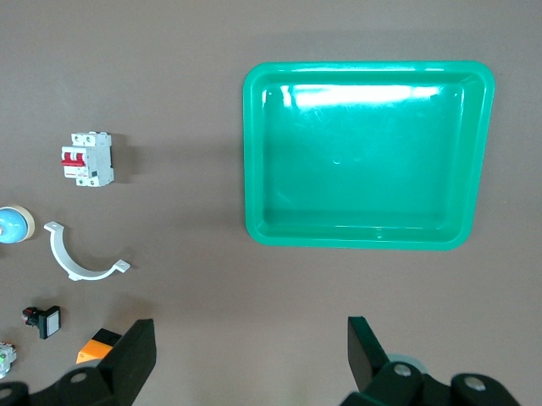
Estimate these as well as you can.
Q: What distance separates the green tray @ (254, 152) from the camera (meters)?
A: Its depth is about 0.475 meters.
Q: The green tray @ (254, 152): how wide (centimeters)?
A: Looks like 33.2 centimeters.
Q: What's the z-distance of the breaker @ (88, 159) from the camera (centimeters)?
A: Approximately 46.1 centimeters.
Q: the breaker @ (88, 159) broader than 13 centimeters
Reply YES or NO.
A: NO.
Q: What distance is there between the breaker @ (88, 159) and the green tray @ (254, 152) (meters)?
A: Best guess: 0.235 meters.
